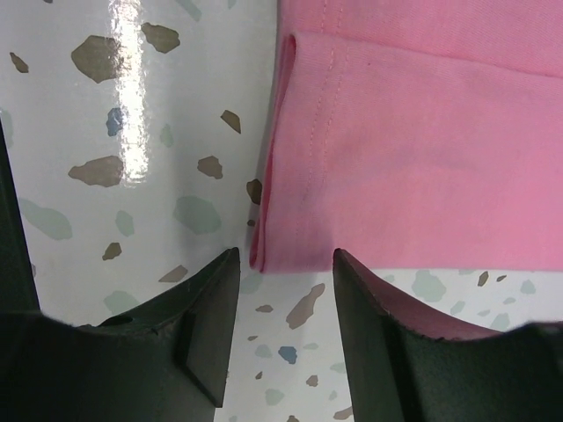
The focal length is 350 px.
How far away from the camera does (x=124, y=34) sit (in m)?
0.116

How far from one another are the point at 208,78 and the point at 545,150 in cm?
16.3

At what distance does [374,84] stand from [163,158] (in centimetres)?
8.9

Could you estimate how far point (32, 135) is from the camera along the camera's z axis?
4.85 inches

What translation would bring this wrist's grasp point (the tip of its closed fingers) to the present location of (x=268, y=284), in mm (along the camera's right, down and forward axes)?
(-8, 16, 22)

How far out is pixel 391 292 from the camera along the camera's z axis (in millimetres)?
97

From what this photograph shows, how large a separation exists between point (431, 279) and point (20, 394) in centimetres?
19.0

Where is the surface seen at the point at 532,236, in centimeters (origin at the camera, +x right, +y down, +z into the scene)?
(13.5, 1.1, 19.0)

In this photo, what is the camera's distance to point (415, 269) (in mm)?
186

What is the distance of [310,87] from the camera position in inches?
5.20

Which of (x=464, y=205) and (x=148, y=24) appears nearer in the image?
(x=148, y=24)

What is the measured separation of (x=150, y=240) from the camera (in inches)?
5.87

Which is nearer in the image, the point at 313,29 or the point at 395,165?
the point at 313,29

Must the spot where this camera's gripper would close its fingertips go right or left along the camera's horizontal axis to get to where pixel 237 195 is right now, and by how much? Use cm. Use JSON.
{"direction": "left", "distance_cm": 2.0}

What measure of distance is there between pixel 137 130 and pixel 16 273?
8.0 centimetres

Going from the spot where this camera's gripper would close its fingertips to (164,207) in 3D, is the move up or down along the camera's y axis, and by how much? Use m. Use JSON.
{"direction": "up", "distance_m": 0.021}

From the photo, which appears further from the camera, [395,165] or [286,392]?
[286,392]

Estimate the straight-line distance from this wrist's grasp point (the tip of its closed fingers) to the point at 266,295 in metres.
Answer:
0.034

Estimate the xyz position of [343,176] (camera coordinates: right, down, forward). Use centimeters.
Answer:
(2.4, -1.8, 15.2)

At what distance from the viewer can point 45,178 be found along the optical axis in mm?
130

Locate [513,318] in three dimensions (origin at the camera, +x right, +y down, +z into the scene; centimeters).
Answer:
(14.4, 6.5, 21.9)

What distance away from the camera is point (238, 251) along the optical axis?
157 mm

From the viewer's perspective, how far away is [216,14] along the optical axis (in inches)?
4.68

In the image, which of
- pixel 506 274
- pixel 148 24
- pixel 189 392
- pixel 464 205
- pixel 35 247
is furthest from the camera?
pixel 506 274

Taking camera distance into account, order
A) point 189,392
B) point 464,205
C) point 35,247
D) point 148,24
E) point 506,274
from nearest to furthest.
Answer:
1. point 189,392
2. point 148,24
3. point 35,247
4. point 464,205
5. point 506,274

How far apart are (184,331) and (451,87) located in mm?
141

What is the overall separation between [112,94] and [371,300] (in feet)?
0.368
